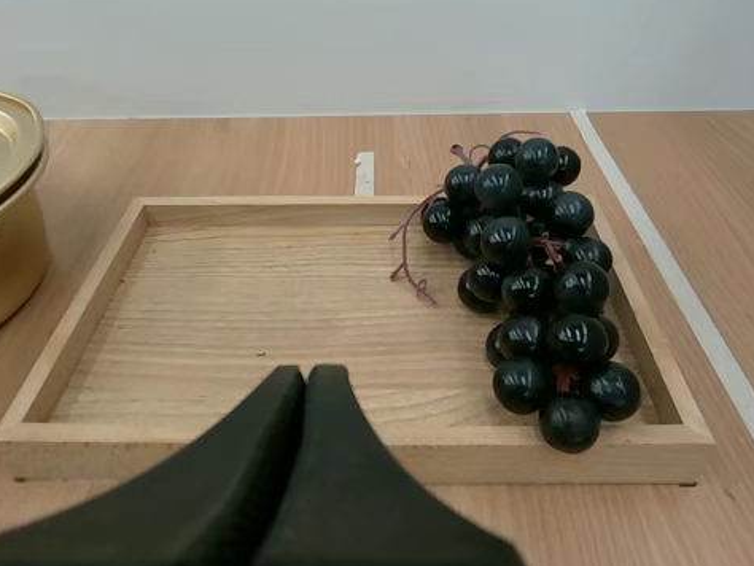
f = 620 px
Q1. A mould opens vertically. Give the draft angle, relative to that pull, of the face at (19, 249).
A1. Around 14 degrees.

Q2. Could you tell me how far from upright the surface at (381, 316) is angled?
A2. Around 90 degrees.

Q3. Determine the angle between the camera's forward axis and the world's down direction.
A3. Around 48 degrees.

